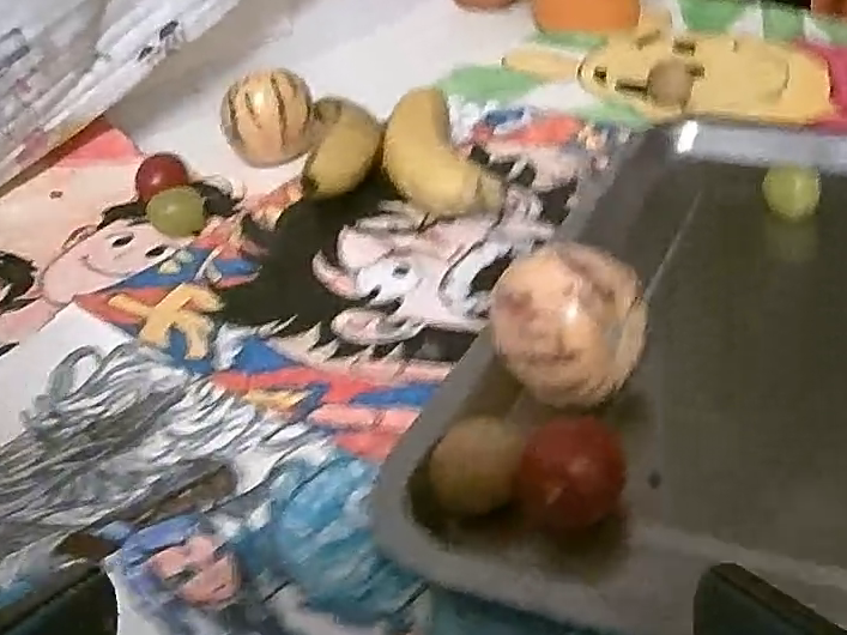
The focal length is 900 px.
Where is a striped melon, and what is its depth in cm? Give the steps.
Position in the image: (569, 328)
Endpoints: (529, 398), (602, 251)
Span in the image = √((602 - 529)² + (398 - 251)²) = 164 px
True span ≈ 5.3 cm
Depth = focal length · true span / span in the image = 900 · 5.3 / 164 = 29.1 cm
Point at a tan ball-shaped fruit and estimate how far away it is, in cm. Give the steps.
Position in the image: (473, 466)
Endpoints: (459, 519), (480, 415)
Span in the image = √((480 - 459)² + (519 - 415)²) = 106 px
True span ≈ 3.2 cm
Depth = focal length · true span / span in the image = 900 · 3.2 / 106 = 27.2 cm
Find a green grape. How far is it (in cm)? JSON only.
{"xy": [791, 191], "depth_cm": 36.3}
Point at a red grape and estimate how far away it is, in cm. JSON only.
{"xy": [158, 176], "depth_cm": 45.4}
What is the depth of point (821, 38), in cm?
55.2
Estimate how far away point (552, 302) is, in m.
0.276
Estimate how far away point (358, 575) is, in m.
0.258
